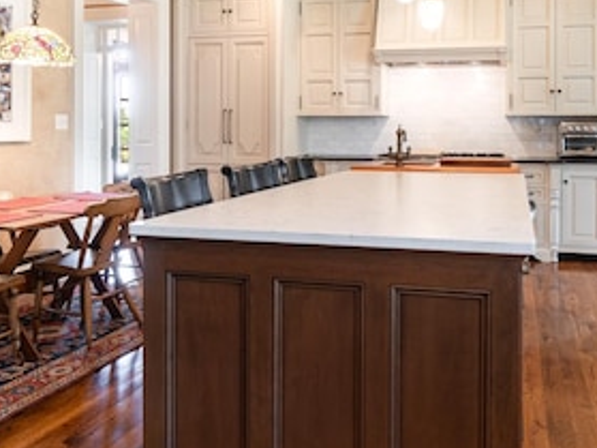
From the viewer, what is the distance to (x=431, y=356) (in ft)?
4.79

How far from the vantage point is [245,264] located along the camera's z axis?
162 centimetres

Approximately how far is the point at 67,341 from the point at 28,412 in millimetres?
803

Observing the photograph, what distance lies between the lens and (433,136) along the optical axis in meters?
5.88

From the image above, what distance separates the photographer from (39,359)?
128 inches

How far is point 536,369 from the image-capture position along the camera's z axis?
2.87 m

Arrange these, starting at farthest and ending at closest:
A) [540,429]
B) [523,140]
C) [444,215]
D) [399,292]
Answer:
[523,140] → [540,429] → [444,215] → [399,292]

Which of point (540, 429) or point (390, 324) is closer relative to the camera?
point (390, 324)

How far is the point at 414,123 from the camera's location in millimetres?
5927

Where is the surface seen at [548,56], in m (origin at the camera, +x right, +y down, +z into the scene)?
(2.32, -1.54, 5.07)

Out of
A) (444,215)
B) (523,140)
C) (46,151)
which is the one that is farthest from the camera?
(523,140)

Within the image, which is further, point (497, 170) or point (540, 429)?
point (497, 170)

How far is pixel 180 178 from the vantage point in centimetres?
289

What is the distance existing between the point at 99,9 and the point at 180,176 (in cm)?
515

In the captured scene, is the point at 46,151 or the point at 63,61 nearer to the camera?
the point at 63,61

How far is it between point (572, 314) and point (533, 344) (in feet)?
2.17

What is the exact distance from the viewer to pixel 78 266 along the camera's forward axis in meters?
3.44

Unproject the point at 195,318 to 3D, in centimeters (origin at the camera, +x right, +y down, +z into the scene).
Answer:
(-26, 24, 170)

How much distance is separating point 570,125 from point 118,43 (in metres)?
5.37

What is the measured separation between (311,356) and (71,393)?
5.59 ft

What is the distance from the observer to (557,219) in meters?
5.06

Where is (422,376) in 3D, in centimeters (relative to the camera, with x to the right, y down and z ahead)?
(31, 36, 147)

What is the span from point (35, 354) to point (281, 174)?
1639 mm
